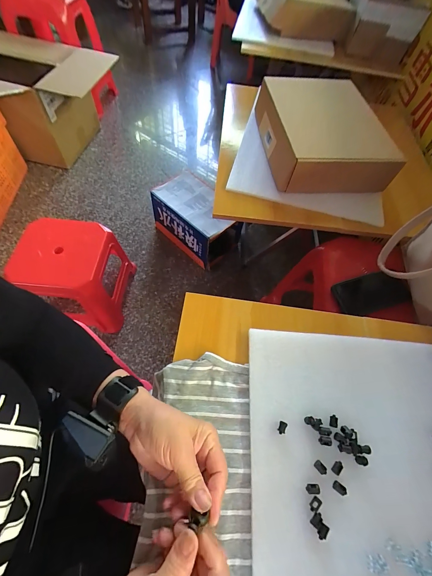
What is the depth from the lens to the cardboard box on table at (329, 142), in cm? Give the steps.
Edges: (263, 149), (400, 150)
Real span parallel to the image plane ≈ 35.2 cm
Span in the image = √((400 − 263)² + (150 − 149)²) = 137 px
Focal length ≈ 260 px
Depth = focal length × real span / span in the image = 260 × 35.2 / 137 = 66.8 cm
